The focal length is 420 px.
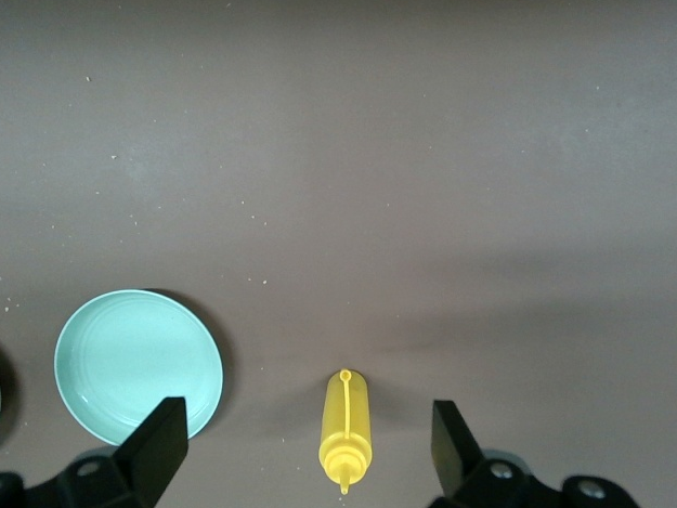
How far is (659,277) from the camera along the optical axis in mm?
479

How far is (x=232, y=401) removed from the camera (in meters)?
0.52

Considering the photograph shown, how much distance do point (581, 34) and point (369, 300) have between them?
0.37 m

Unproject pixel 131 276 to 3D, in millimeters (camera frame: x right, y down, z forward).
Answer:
(-246, 27, 498)

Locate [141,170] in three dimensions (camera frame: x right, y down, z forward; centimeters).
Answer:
(-22.6, -9.6, 48.0)

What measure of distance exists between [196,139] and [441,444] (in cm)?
43.4

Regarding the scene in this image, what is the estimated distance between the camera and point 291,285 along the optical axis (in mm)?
494

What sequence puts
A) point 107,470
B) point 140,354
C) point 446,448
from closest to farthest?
point 107,470 → point 446,448 → point 140,354

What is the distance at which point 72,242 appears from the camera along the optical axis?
0.49 metres

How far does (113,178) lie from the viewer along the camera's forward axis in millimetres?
483

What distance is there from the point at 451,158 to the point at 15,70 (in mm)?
497

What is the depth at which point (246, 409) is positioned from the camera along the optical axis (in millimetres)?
518

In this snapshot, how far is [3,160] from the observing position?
0.48 m

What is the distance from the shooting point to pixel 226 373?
20.16 inches

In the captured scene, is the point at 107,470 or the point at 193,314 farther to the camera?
the point at 193,314

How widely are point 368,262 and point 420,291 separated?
70 mm

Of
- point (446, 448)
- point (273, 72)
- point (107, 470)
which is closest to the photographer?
point (107, 470)

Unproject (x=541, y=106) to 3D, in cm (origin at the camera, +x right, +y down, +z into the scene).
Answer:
(22.3, -16.2, 45.7)

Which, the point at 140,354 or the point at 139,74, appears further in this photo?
the point at 140,354

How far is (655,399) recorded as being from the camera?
49.9 cm

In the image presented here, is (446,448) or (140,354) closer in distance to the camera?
(446,448)

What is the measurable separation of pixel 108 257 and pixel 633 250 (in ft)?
2.01

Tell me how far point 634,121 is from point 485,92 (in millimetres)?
168
